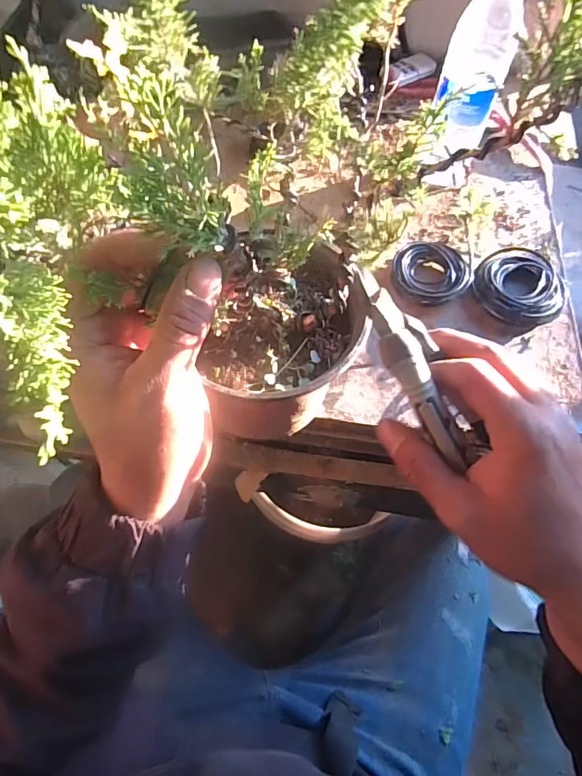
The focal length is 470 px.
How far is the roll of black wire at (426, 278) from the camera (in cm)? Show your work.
Edges: (391, 274), (471, 274)
Real size ≈ 8.3 cm
Size in the image = 471 − 391 = 80 px
Depth = focal length × real size ÷ size in the image = 470 × 8.3 ÷ 80 = 48.8 cm
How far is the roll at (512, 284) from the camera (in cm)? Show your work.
Edges: (471, 288), (564, 288)
Real size ≈ 9.6 cm
Size in the image = 564 − 471 = 93 px
Depth = focal length × real size ÷ size in the image = 470 × 9.6 ÷ 93 = 48.5 cm
